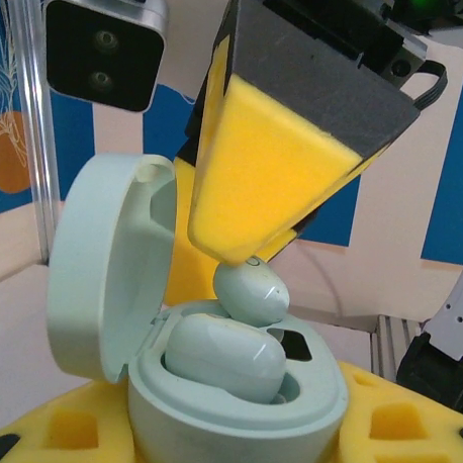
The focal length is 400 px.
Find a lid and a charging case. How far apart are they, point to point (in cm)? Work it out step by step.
Lid: at (86, 282), depth ≈ 5.4 cm
Charging case: at (198, 434), depth ≈ 5.4 cm
Gap across the image ≈ 2.6 cm
Depth gap = 5.4 − 5.4 = 0.0 cm
Straight-line distance = √(gap across the image² + depth gap²) = √(2.6² + 0.0²) = 2.6 cm
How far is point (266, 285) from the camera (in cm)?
9.1
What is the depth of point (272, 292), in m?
0.091
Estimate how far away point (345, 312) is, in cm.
77.3
